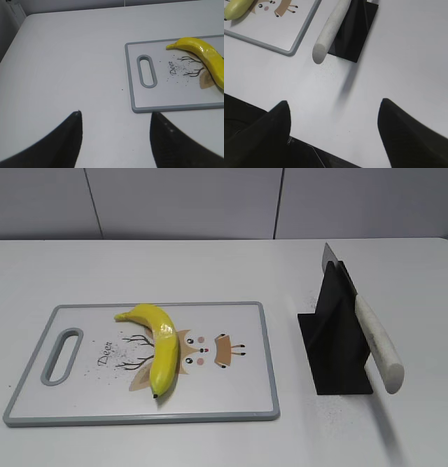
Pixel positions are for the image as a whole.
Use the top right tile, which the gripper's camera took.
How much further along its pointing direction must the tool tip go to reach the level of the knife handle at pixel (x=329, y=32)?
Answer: 0.126 m
